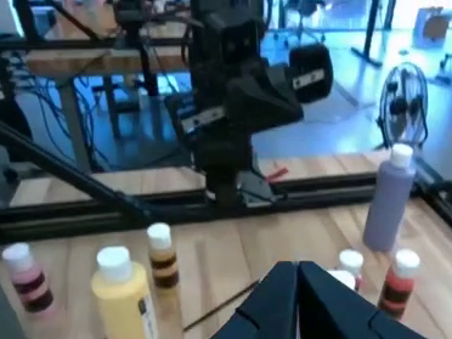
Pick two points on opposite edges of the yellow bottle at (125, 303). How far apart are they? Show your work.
Physical size ≈ 4.5 cm
Endpoints: (100, 309), (151, 298)
Size in pixels = √((151 - 100)² + (309 - 298)²) = 52 px
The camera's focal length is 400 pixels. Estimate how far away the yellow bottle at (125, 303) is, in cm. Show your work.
Depth = focal length · physical size / size in pixels = 400 · 4.5 / 52 = 34.6 cm
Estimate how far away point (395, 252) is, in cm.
60.8
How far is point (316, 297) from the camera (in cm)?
8.4
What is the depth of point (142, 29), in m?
1.624
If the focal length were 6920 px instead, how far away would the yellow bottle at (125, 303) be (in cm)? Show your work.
Depth = focal length · physical size / size in pixels = 6920 · 4.5 / 52 = 598.8 cm
